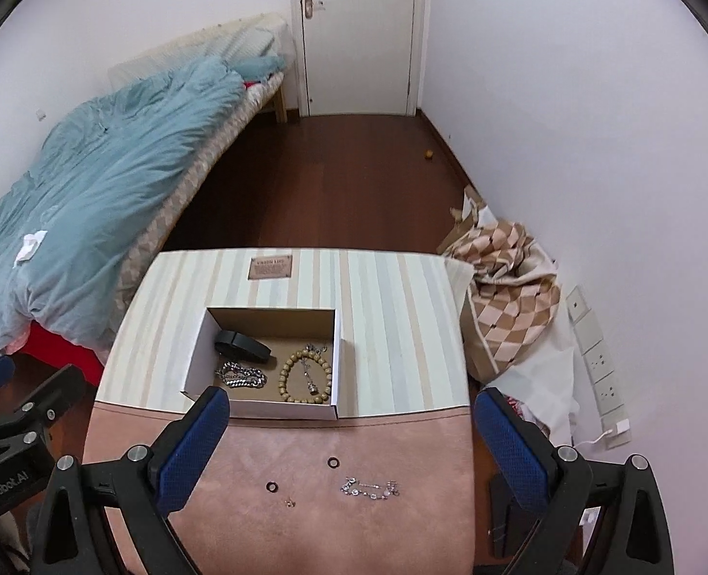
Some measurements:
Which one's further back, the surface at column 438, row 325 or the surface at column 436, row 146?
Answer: surface at column 436, row 146
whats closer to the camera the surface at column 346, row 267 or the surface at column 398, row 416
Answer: surface at column 398, row 416
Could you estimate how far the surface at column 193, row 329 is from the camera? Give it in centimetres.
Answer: 41.7
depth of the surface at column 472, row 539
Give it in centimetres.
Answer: 23.8
